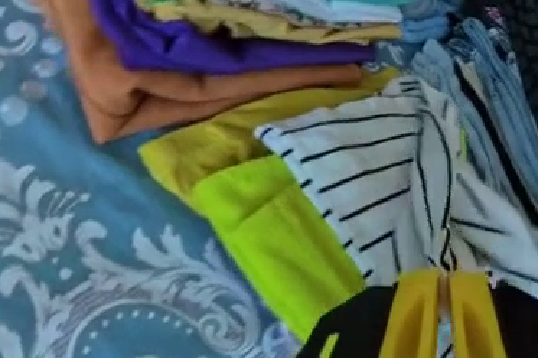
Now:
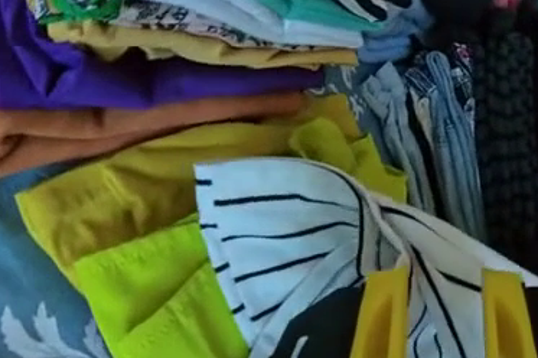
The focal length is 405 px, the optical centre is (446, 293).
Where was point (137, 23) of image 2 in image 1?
[225, 1]
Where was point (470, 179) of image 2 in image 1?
[527, 124]
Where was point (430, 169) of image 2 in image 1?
[488, 123]
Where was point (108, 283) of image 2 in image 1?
[222, 194]
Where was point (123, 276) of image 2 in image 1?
[233, 189]
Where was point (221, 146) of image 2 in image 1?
[300, 105]
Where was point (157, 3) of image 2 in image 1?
out of view
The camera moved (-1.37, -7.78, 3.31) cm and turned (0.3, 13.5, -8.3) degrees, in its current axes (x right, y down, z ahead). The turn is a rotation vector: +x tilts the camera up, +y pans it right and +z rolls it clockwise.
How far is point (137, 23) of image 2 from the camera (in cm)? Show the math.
In image 1: (225, 1)
Lens distortion: too large to triangulate
Estimated depth ≈ 11.7 cm
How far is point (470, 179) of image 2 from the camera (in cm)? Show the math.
In image 1: (527, 124)
Lens distortion: too large to triangulate
Estimated depth ≈ 54.1 cm
